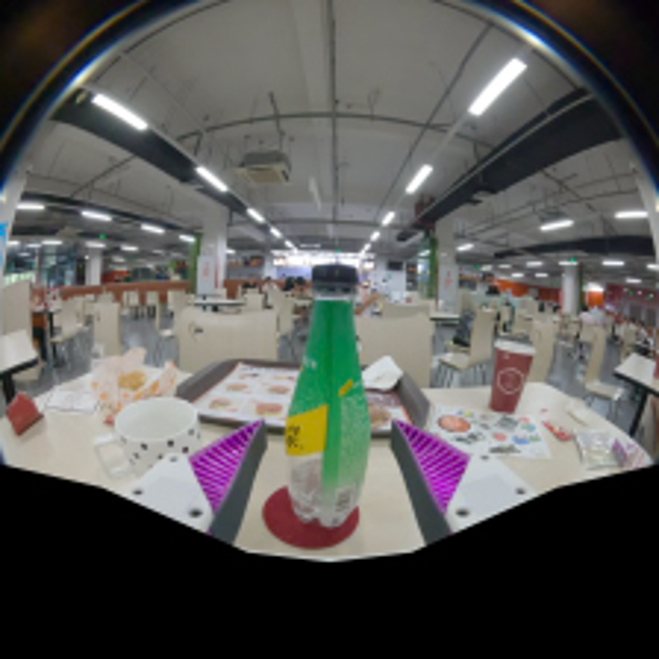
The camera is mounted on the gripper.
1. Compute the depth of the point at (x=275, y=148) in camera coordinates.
~3612mm
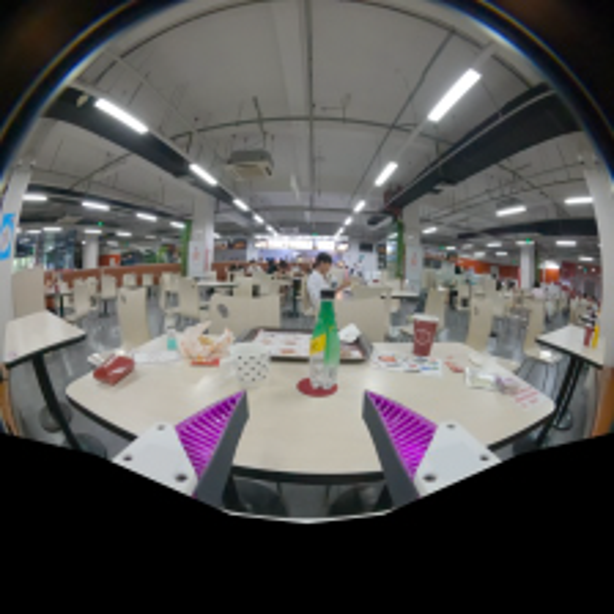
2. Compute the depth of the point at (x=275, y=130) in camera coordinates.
~3303mm
